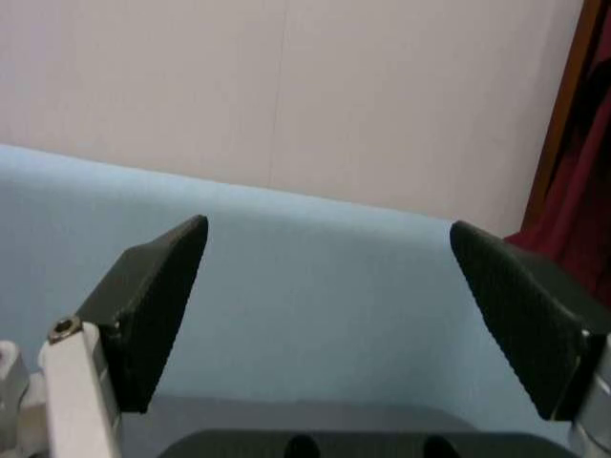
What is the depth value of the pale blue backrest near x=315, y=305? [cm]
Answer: 35.7 centimeters.
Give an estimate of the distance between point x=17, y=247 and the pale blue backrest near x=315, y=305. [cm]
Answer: 31.3 centimeters.
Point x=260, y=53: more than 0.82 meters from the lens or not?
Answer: Nope.
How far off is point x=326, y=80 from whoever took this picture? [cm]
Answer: 39.7 centimeters.
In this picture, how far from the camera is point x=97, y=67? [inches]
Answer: 14.4 inches.
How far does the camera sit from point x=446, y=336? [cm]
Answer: 38.9 centimeters.
